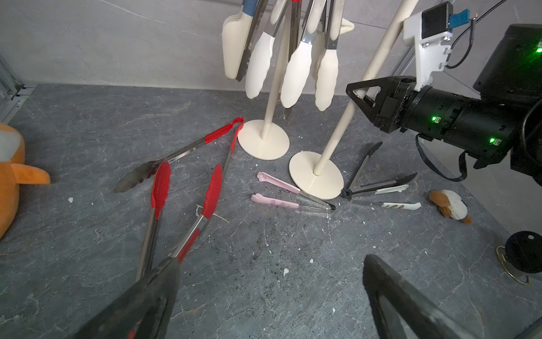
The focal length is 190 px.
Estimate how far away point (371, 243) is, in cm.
38.9
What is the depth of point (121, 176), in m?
0.36
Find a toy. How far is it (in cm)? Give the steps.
Location: (447, 199)
Opposite edges: (442, 214), (461, 199)
Apparent span = √((461 − 442)² + (214 − 199)²) = 24 px
True span ≈ 5.9 cm
Depth = focal length × true span ÷ apparent span = 190 × 5.9 ÷ 24 = 46.7 cm
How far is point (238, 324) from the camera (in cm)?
26.7
